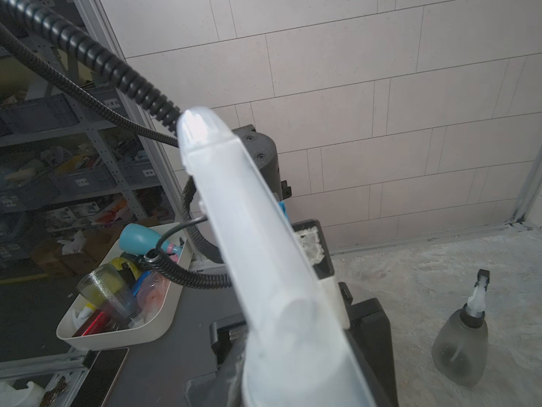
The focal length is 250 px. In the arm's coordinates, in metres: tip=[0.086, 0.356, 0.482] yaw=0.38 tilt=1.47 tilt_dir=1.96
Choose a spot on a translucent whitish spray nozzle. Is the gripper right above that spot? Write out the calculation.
Translucent whitish spray nozzle: at (476, 302)
Where the gripper would land: below the image
Gap right in the image ≈ 0.259 m
Gap up in the image ≈ 0.204 m
Image right, in the arm's axes = (cos(yaw), sin(yaw)) = (cos(0.38), sin(0.38)) = (0.929, 0.371)
Image up, in the arm's axes = (-sin(yaw), cos(yaw)) = (-0.371, 0.929)
Move = gap right × image right + gap up × image up = 0.259 × (0.929, 0.371) + 0.204 × (-0.371, 0.929) = (0.165, 0.286) m
Target = tip + move = (0.086, 0.356) + (0.165, 0.286) = (0.251, 0.642) m
Distance to move = √(0.165² + 0.286²) = 0.330 m
Lined up (within 0.02 m)? 0.330 ≥ 0.02, so no
